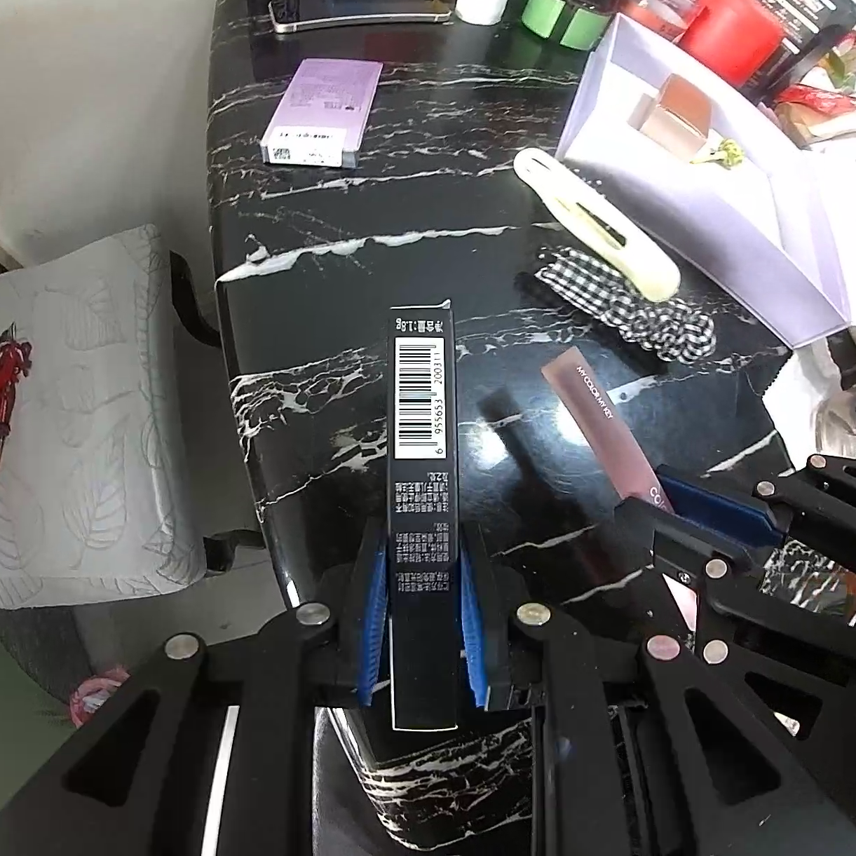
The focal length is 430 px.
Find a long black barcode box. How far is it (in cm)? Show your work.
Location: (425, 636)
Endpoints: (387, 517), (457, 515)
Apparent span = sqrt((457 - 387)^2 + (517 - 515)^2) = 70 px
Physical span: about 1.7 cm
Depth = focal length * physical span / apparent span = 430 * 1.7 / 70 = 10.4 cm
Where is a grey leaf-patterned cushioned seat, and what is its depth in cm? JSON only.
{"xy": [87, 513], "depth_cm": 37.4}
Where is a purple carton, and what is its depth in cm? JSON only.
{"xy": [316, 127], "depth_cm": 17.5}
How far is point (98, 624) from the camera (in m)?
0.702
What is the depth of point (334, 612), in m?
0.080
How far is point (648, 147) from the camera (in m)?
0.162
